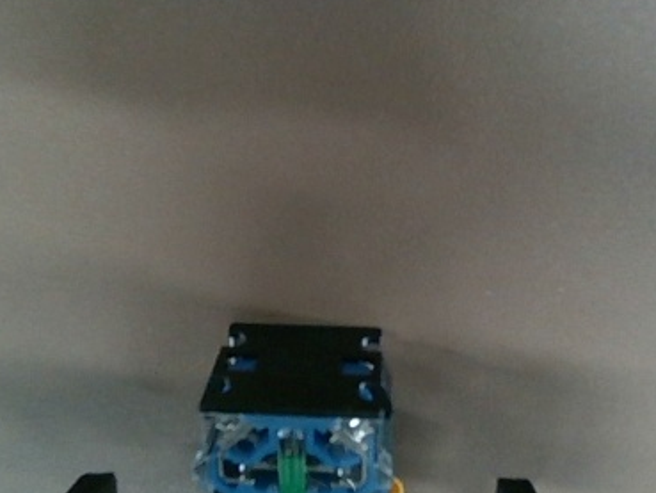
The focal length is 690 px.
The surface at 322,221 lies at roughly 134 mm from the camera.
The estimated depth of the surface at 440,431 from the camera is 156 mm.
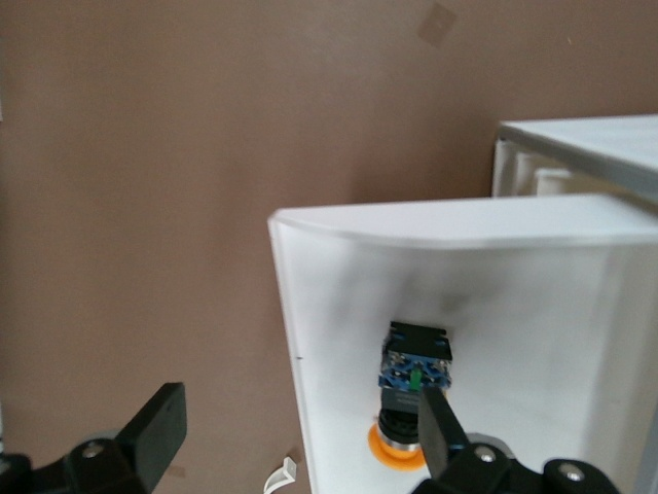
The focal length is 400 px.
The surface at 354,377 lies at roughly 256 mm from the camera.
The estimated depth of the surface at 569,109 from the camera is 367 mm.
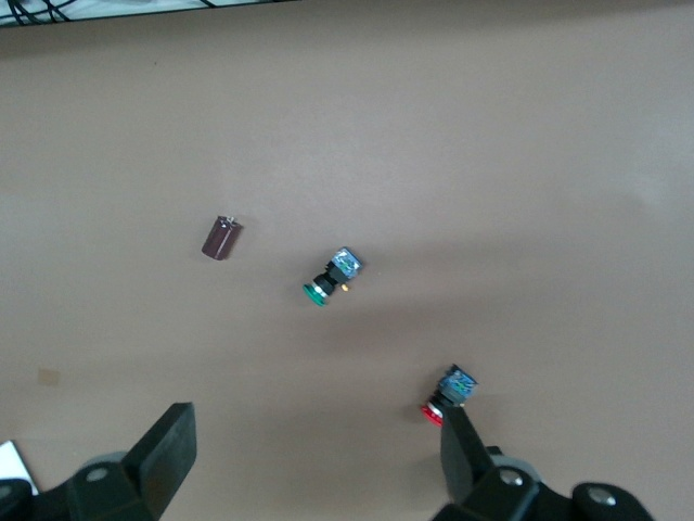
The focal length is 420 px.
The surface at 588,229 lies at roughly 547 mm from the camera.
The estimated depth of the surface at 639,420 from the camera is 577 mm.
